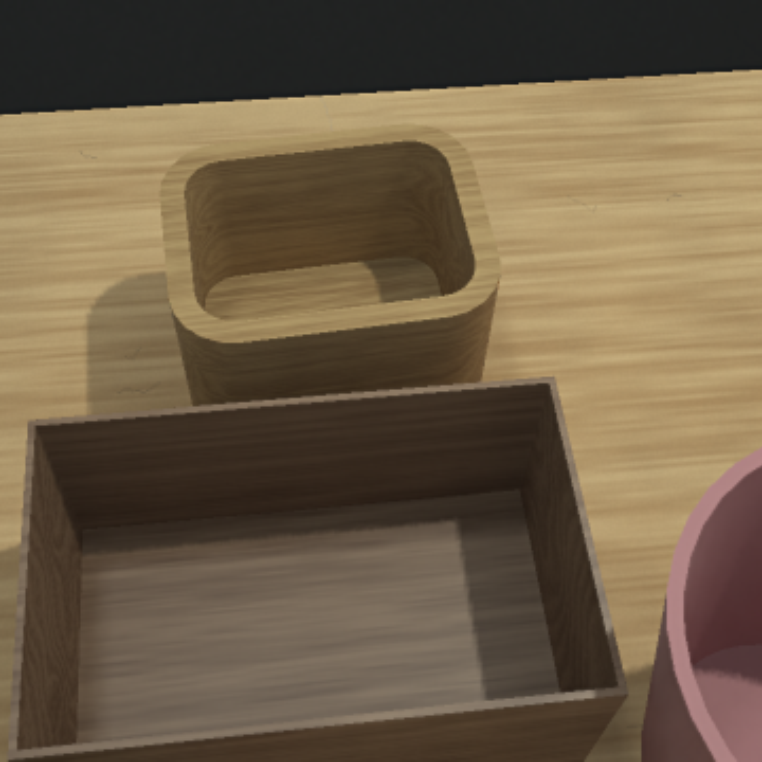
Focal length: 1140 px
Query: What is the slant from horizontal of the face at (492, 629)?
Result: 0 deg
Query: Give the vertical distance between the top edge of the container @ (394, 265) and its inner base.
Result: 4.9 cm
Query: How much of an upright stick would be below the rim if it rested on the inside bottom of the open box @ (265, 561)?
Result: 5.4 cm
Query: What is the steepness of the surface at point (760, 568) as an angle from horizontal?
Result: 81 deg
